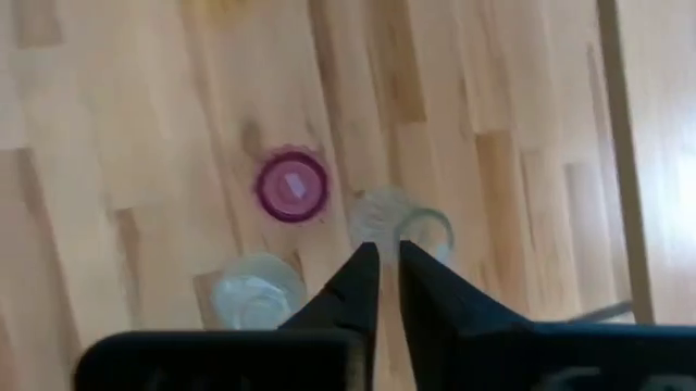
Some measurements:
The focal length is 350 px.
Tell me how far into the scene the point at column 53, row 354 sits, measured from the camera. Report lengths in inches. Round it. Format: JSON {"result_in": 11}
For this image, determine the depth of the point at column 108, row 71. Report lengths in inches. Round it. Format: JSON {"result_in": 10}
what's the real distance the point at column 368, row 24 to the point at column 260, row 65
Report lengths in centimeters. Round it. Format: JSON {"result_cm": 10}
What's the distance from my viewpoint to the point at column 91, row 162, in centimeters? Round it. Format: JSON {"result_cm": 27}
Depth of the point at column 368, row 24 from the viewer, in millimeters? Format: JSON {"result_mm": 303}
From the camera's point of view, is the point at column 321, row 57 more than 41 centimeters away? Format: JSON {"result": false}
